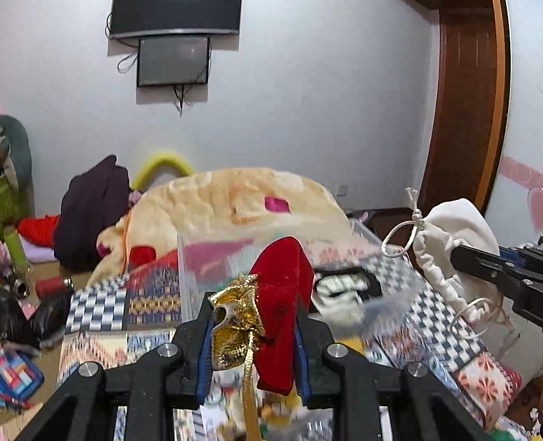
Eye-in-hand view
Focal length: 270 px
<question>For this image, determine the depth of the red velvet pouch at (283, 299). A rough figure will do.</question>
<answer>Around 4 inches.</answer>
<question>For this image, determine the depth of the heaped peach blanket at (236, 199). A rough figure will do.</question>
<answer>Around 33 inches.</answer>
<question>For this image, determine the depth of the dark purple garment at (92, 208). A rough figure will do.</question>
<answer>Around 28 inches.</answer>
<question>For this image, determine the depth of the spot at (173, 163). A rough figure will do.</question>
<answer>Around 59 inches.</answer>
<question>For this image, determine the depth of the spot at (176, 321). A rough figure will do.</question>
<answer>Around 11 inches.</answer>
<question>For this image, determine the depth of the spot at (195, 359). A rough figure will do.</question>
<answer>Around 3 inches.</answer>
